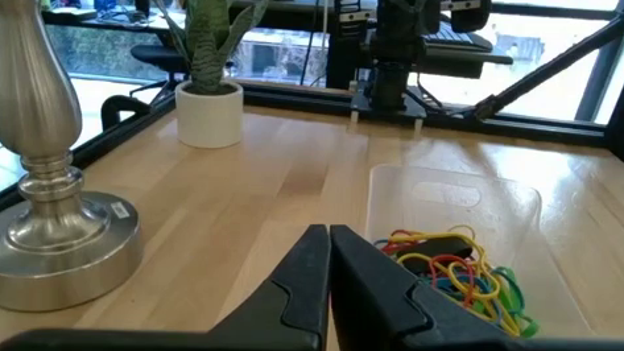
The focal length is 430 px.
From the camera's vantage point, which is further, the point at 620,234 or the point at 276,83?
the point at 276,83

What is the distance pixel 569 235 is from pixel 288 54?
1964mm

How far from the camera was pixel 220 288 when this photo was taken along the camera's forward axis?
1.116 ft

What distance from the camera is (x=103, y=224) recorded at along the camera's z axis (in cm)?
33.6

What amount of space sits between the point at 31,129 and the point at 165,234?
158 millimetres

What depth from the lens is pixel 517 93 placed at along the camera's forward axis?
2.369 ft

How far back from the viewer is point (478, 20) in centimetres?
54.2

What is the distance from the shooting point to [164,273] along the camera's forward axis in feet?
1.139

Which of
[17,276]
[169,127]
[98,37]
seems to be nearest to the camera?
[17,276]

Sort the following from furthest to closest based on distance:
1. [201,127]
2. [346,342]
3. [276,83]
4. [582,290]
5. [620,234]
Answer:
1. [276,83]
2. [201,127]
3. [620,234]
4. [582,290]
5. [346,342]

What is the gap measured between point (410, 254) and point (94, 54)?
268.2 centimetres

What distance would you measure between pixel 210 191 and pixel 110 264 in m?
0.173

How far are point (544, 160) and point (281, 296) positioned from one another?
684 mm

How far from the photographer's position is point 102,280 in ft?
1.030

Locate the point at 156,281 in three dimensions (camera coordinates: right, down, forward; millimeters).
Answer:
(-127, 86, 338)

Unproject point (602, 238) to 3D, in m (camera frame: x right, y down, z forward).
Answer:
(0.300, 0.065, 0.469)

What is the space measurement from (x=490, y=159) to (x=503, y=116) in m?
0.160

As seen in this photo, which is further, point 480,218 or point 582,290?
point 480,218

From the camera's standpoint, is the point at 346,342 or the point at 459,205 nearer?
the point at 346,342

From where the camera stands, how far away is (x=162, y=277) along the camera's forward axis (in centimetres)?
34.4

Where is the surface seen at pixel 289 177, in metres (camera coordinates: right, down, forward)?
(-0.029, 0.002, 0.527)

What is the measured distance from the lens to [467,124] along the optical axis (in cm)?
74.1

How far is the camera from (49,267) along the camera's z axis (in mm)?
293
